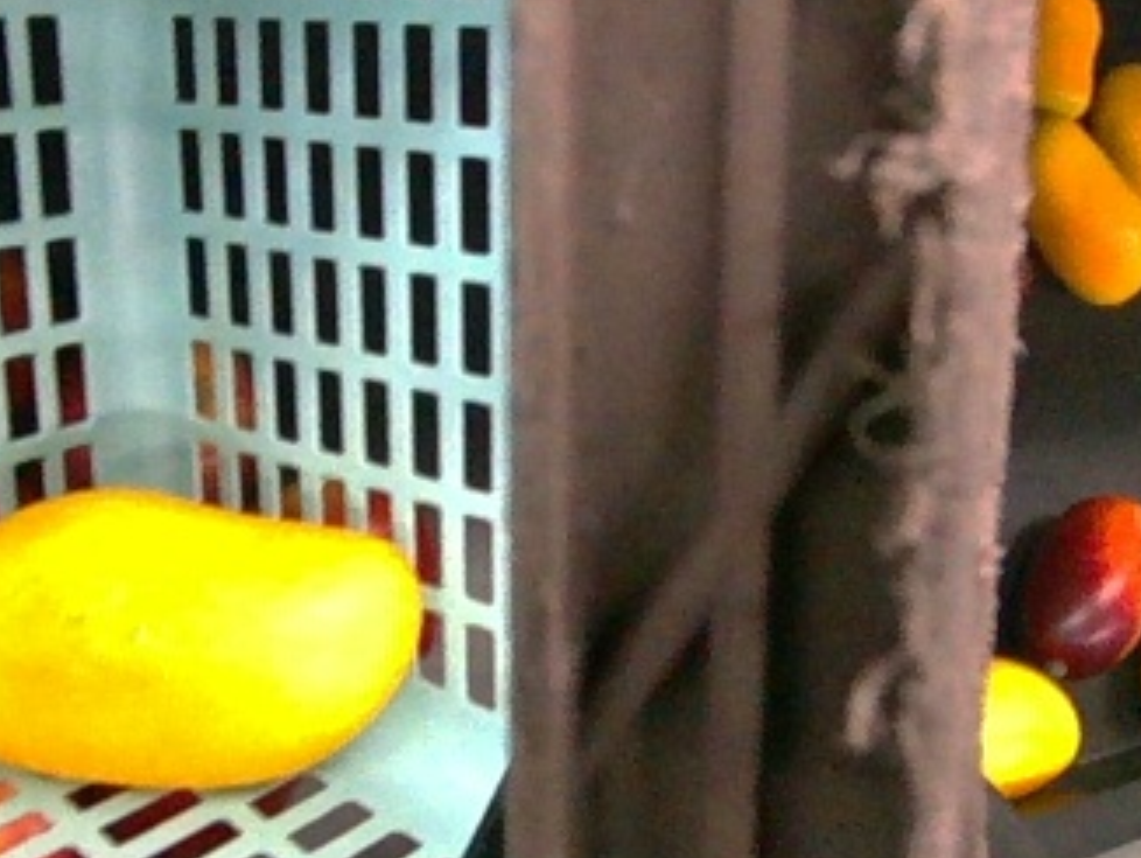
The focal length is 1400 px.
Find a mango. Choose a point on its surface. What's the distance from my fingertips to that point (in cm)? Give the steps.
Where the fingertips would meet: pixel (693, 561), depth ≈ 10.2 cm
Mango: pixel (162, 642), depth ≈ 29.1 cm
Forward = object depth - fingertip depth = 29.1 - 10.2 = 18.9 cm
Right of the fingertips ≈ -9.1 cm
Down from the fingertips ≈ 5.1 cm
Straight-line distance = √(forward² + right² + down²) = √(18.9² + (-9.1)² + 5.1²) = 21.6 cm
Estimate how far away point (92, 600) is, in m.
0.292
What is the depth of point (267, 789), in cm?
30.3
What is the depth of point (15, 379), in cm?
33.4
